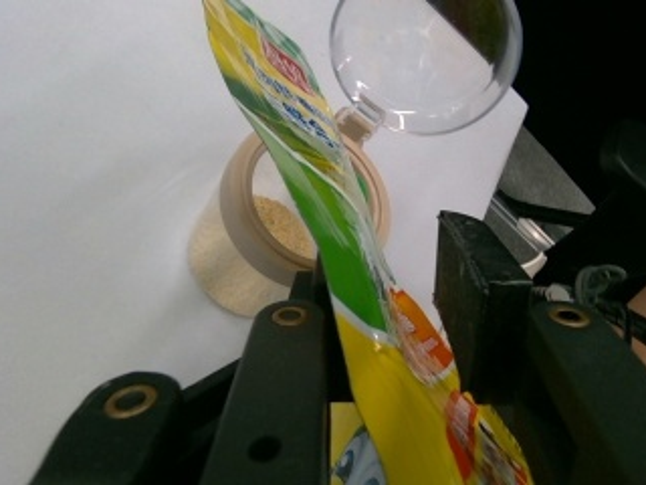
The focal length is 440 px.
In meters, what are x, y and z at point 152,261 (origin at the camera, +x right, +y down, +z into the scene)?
(-0.094, 0.011, 0.252)

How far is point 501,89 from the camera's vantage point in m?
0.184

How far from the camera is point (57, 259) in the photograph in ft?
0.762

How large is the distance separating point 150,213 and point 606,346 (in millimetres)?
244

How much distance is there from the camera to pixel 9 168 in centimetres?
23.6

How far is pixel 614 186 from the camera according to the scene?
14.20 inches

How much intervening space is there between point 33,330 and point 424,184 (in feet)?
0.924

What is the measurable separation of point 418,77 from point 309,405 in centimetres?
17.5

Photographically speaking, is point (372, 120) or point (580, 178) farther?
point (580, 178)

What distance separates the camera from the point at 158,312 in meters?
0.245

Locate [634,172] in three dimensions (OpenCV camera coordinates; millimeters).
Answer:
(260, -58, 344)

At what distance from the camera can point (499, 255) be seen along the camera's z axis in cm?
8.3

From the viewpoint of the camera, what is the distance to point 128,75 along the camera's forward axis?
0.280 m

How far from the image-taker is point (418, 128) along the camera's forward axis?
20.5cm

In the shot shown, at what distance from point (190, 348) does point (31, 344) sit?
0.237 ft

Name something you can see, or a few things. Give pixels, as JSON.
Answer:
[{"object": "yellow-green pouch", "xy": [354, 273]}, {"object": "open jar", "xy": [233, 251]}]

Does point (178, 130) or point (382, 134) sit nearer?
point (178, 130)

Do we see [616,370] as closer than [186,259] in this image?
Yes
